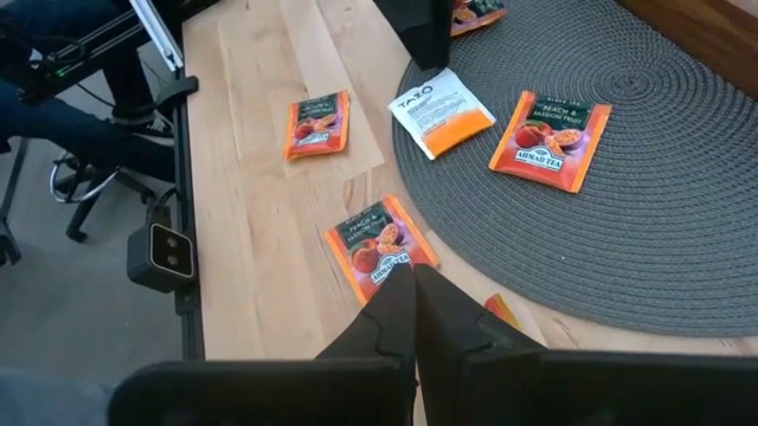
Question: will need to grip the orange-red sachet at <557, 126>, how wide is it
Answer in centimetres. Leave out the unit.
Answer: 6.4

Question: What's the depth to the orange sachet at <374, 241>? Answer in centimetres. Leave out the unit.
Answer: 29.8

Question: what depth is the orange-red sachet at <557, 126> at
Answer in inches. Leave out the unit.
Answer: 11.4

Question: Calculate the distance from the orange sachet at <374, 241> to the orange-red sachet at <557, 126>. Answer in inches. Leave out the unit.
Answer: 6.5

